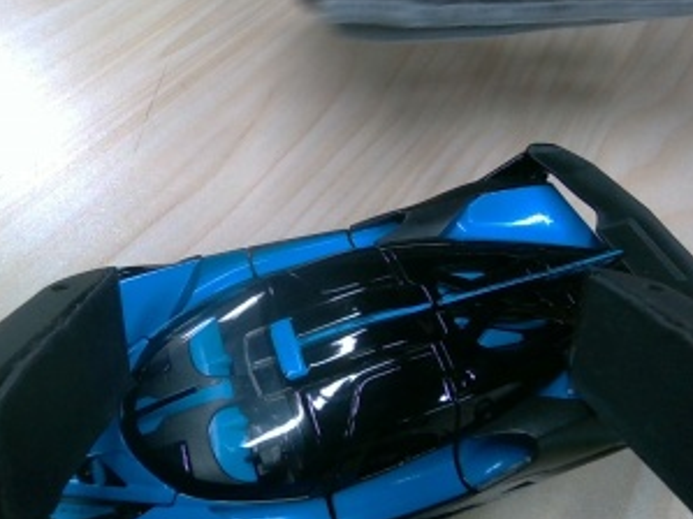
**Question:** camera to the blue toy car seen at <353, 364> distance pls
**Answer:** The camera is 3.5 inches from the blue toy car seen at <353, 364>.

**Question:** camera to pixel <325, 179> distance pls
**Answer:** The camera is 6.3 inches from pixel <325, 179>.

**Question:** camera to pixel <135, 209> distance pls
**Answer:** The camera is 5.7 inches from pixel <135, 209>.

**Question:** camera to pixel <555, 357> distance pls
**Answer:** The camera is 4.0 inches from pixel <555, 357>.

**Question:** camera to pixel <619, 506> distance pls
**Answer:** The camera is 4.5 inches from pixel <619, 506>.

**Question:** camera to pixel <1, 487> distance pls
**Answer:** The camera is 2.1 inches from pixel <1, 487>.

